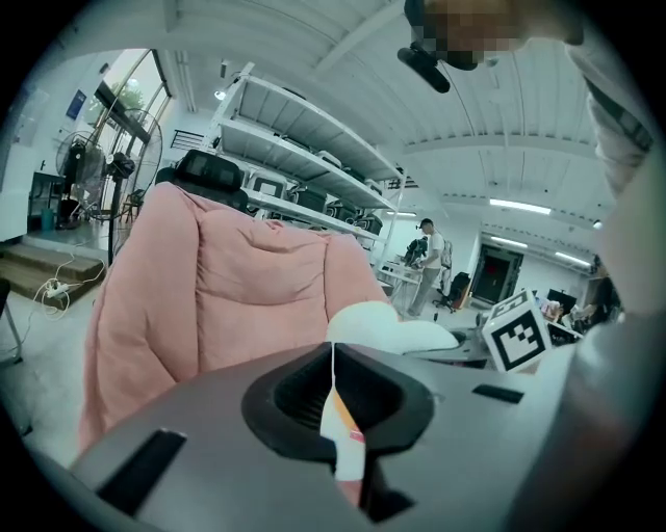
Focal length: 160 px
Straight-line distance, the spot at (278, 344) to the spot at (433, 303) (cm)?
443.2 centimetres

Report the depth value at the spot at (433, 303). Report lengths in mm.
3698 millimetres

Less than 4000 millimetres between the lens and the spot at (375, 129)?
yes

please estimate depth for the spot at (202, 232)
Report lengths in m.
0.296 metres

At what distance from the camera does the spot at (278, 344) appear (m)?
0.371 metres

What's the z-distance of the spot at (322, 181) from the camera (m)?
1.587 metres

